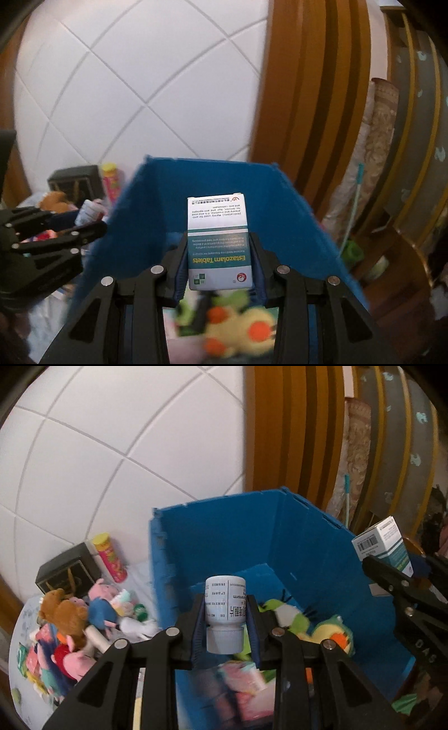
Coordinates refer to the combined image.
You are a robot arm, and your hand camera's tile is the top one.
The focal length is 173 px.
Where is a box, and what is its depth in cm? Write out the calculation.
Location: (219, 241)
Edges: (187, 244), (249, 240)
Size in the image = √((249 − 187)² + (244 − 240)²) = 62 px
True size ≈ 3.6 cm
Depth = focal length × true size / size in the image = 173 × 3.6 / 62 = 10.0 cm
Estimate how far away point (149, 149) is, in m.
0.684
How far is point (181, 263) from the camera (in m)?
0.083
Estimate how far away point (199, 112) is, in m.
0.626
